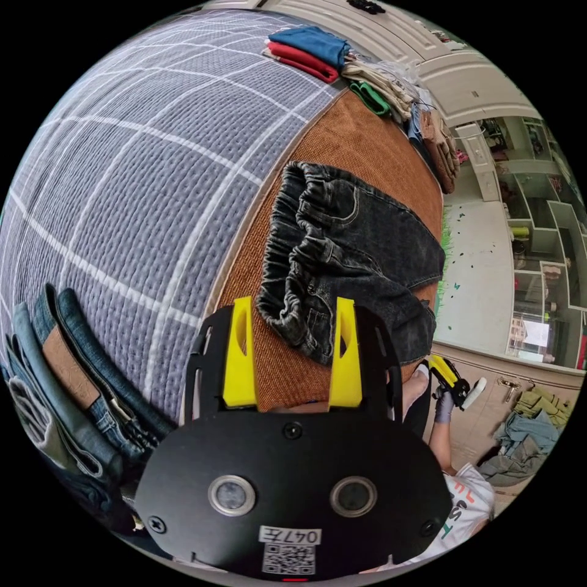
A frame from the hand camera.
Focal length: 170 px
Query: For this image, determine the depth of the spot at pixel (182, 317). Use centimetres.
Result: 23.2
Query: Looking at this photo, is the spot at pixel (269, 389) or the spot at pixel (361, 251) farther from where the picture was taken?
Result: spot at pixel (361, 251)
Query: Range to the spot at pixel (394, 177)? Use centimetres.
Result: 50.5
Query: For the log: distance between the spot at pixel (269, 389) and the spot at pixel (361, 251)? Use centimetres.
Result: 36.4
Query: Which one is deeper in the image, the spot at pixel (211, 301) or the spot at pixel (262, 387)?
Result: spot at pixel (262, 387)
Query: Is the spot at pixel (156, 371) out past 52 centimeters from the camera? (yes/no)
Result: No
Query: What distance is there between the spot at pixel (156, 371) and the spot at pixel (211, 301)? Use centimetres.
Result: 16.0
